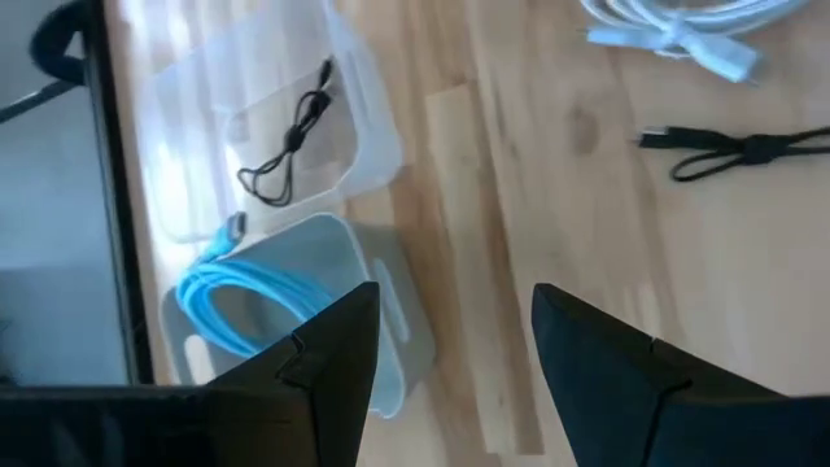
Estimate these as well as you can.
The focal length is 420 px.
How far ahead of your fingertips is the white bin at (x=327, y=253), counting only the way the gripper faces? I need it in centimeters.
around 23.6 cm
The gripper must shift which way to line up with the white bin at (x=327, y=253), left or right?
left
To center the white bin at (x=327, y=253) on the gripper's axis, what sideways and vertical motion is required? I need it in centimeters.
left 8.8 cm, down 8.0 cm
